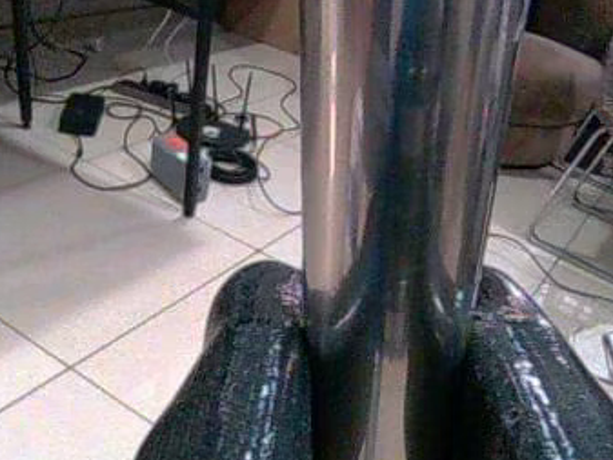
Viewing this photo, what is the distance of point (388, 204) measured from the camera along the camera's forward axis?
0.070 meters

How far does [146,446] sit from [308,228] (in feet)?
0.097

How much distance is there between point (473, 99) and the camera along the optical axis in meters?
0.068

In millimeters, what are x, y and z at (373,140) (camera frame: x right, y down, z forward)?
(6, -8, 68)

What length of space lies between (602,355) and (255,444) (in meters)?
1.468

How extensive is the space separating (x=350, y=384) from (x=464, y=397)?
1.3 cm

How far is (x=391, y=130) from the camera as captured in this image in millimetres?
67

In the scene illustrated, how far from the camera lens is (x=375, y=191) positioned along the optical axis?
2.76 inches

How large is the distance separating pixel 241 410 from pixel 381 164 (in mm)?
27

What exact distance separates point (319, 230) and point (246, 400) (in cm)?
1.9

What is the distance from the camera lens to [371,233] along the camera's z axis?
0.235 feet

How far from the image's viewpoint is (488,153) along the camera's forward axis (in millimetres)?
73

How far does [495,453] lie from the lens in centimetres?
7.1

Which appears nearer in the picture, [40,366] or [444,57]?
[444,57]

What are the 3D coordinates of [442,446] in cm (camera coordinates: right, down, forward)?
(1.6, 2.5, 8.6)

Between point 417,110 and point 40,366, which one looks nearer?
point 417,110

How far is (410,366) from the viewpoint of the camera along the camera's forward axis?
7.6cm

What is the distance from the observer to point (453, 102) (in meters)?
0.067

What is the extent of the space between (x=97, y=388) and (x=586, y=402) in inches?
45.28

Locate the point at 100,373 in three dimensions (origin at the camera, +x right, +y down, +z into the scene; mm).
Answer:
(-327, 230, 1170)
